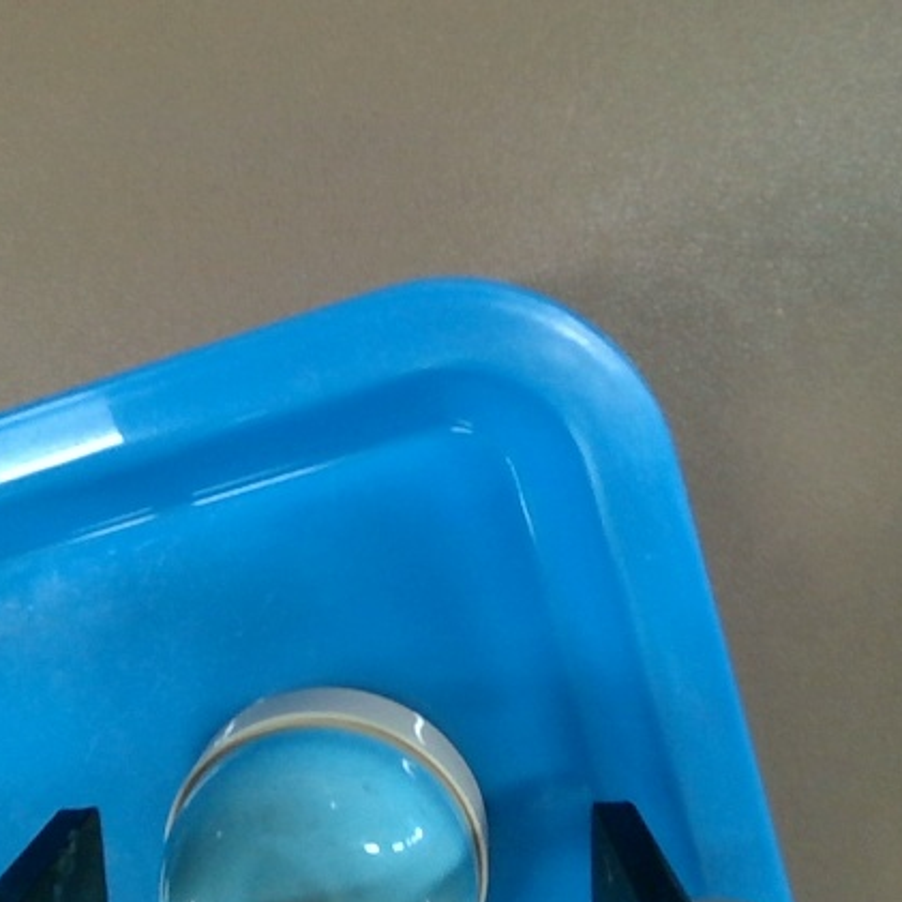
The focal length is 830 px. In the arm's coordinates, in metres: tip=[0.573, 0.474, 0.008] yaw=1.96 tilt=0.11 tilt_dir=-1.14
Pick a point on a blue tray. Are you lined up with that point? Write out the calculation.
Blue tray: at (408, 493)
Where the gripper would land: (347, 819)
Error right in the picture ≈ 0.012 m
Error up in the picture ≈ 0.064 m
Picture right, in the arm's axes = (cos(yaw), sin(yaw)) = (cos(1.96), sin(1.96)) = (-0.379, 0.925)
Picture up, in the arm's axes = (-sin(yaw), cos(yaw)) = (-0.925, -0.379)
Move = error right * picture right + error up * picture up = 0.012 * (-0.379, 0.925) + 0.064 * (-0.925, -0.379) = (-0.064, -0.013) m
New position = tip + move = (0.573, 0.474) + (-0.064, -0.013) = (0.509, 0.461) m
Distance to move = sqrt((-0.064)^2 + (-0.013)^2) = 0.065 m
Lined up (within 0.02 m)? 0.065 >= 0.02, so no
